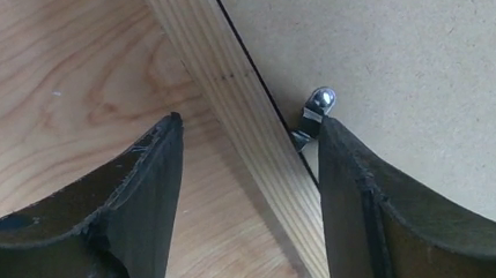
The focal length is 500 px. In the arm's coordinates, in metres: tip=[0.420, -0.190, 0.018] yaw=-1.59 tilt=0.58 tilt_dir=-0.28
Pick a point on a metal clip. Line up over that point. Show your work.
Metal clip: at (321, 100)
Spot straight below the gripper: (249, 126)
Offset right in the image ≈ 0.023 m
Offset up in the image ≈ 0.007 m
Image right, in the arm's axes = (cos(yaw), sin(yaw)) = (cos(-1.59), sin(-1.59)) = (-0.019, -1.000)
Image up, in the arm's axes = (-sin(yaw), cos(yaw)) = (1.000, -0.019)
Move = offset right * image right + offset up * image up = 0.023 * (-0.019, -1.000) + 0.007 * (1.000, -0.019) = (0.007, -0.023) m
New position = tip + move = (0.420, -0.190) + (0.007, -0.023) = (0.427, -0.213) m
Length of the move = sqrt(0.007^2 + (-0.023)^2) = 0.024 m
Lined up already (within 0.02 m)? 0.024 >= 0.02, so no
